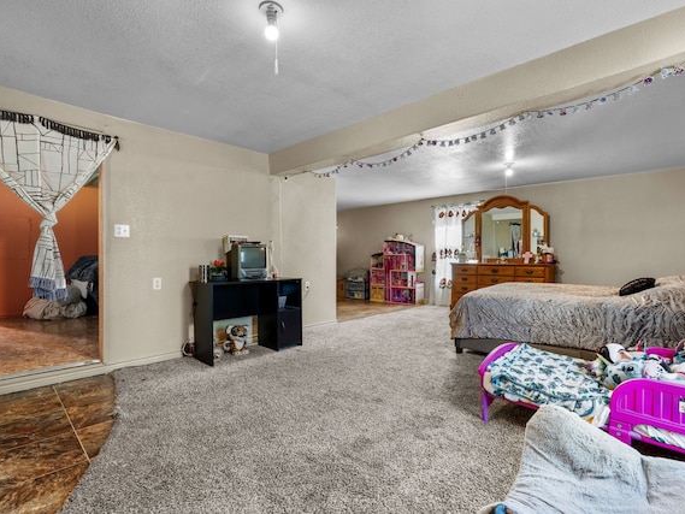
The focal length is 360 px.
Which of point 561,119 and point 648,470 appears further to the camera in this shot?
point 561,119

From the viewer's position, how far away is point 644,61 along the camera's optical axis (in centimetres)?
180

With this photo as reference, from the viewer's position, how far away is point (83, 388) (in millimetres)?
2655

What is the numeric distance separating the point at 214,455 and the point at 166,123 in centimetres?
276

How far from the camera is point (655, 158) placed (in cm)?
411

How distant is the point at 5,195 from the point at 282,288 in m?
4.49

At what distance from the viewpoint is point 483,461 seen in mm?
1653

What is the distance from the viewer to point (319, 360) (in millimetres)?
3248

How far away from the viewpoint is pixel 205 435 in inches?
75.1

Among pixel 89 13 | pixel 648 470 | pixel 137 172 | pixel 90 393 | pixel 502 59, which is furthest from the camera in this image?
pixel 137 172

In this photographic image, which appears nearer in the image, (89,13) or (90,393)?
(89,13)

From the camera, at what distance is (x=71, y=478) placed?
5.15 feet

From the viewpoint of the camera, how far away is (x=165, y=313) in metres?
3.35

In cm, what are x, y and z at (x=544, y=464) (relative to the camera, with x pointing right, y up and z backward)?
(58, -59, -102)

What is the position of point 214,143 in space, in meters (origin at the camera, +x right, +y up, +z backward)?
(-1.31, 1.16, -3.67)

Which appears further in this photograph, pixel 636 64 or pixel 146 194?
pixel 146 194

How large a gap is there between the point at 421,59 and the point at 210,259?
2674 mm

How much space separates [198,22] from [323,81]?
862 mm

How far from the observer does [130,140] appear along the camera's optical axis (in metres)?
3.13

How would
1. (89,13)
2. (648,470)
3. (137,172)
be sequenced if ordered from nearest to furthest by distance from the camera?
1. (648,470)
2. (89,13)
3. (137,172)

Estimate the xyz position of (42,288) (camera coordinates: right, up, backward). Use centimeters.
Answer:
(-232, -24, -276)

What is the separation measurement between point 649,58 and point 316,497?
258 centimetres

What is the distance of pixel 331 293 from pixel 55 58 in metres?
3.58
